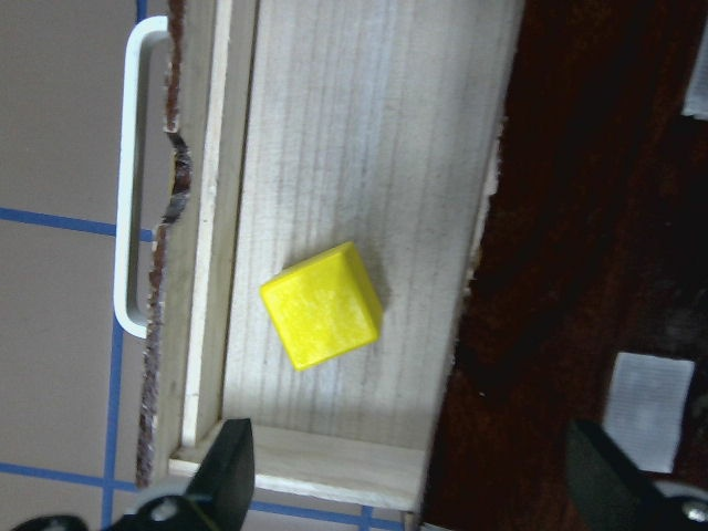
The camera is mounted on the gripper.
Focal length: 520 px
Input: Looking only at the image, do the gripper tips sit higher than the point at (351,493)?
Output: Yes.
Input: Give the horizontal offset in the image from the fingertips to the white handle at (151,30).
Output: 11.8 centimetres left.
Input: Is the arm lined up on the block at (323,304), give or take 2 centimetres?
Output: No.
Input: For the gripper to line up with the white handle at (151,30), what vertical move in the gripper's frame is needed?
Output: 13.1 centimetres up.
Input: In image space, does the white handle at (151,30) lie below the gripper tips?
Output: No.
